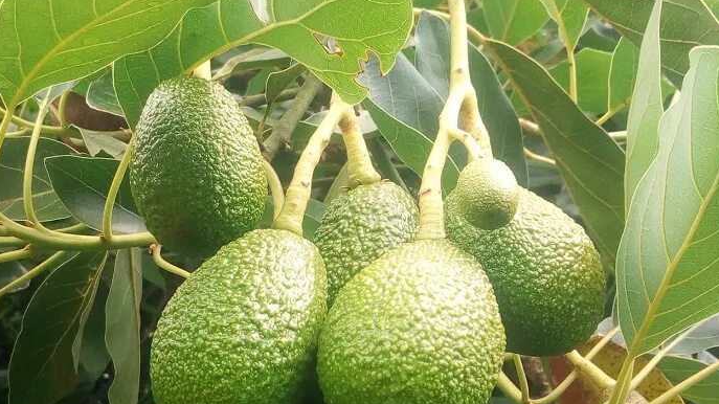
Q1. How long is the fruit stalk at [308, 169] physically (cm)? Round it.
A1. 6 centimetres

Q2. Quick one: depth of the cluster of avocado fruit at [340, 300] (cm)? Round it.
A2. 42 centimetres

